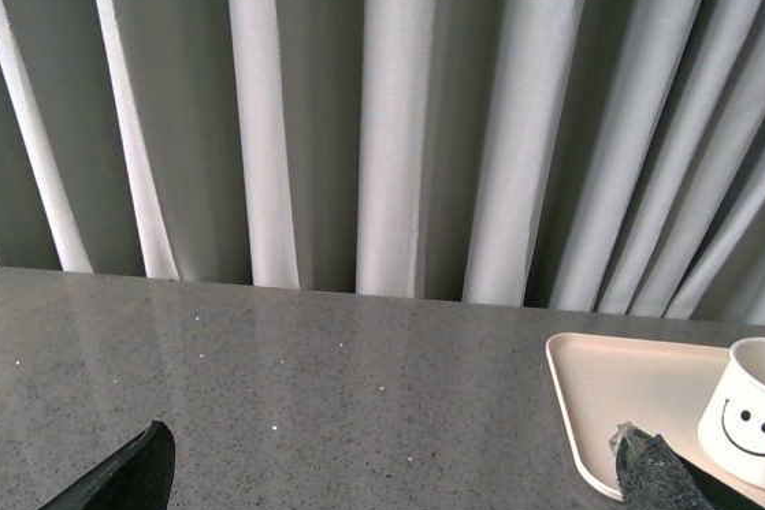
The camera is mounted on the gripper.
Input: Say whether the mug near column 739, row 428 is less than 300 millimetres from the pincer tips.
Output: no
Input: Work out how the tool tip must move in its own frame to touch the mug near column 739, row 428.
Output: right 292 millimetres; down 200 millimetres; forward 237 millimetres
